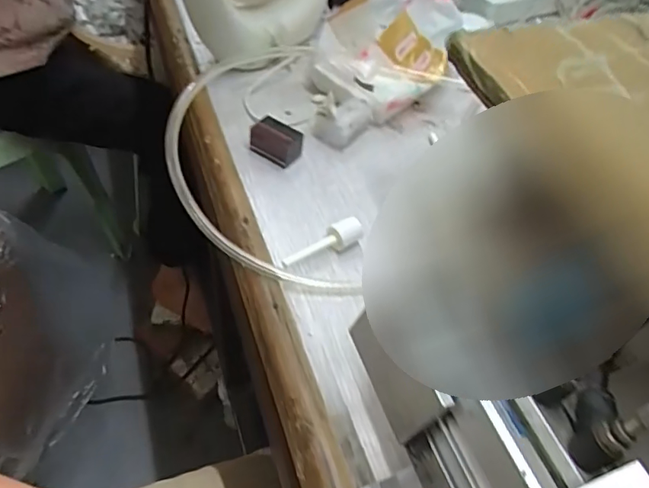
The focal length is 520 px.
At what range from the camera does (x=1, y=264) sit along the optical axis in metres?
0.619

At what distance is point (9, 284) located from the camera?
624mm

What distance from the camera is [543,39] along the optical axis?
306 mm

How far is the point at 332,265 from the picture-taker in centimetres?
36.1

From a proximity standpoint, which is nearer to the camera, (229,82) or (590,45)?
(590,45)

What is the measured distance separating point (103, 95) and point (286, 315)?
0.638 metres

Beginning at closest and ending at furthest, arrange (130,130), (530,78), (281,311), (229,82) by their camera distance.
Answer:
(530,78) < (281,311) < (229,82) < (130,130)

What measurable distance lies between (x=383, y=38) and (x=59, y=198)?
3.740ft

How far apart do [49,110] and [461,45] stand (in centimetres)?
70.3

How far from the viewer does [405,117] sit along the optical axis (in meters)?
0.486

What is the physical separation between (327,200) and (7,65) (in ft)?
1.938

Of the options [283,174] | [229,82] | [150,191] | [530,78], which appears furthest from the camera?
[150,191]

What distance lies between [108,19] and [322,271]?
69.5 cm

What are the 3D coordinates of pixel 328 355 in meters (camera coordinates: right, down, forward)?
(0.003, 0.069, 0.319)

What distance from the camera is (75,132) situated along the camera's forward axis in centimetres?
82.7

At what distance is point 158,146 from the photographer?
0.867m

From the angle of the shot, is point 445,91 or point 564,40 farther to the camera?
point 445,91

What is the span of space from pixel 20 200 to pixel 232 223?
1207 mm

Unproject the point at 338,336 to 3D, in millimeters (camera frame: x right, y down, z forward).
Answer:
(9, 59, 326)

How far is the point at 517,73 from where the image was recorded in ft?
0.936

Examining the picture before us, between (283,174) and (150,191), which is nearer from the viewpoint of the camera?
(283,174)

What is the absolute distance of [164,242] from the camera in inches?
45.05

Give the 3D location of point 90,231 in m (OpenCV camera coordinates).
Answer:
(-0.533, -0.029, 1.173)
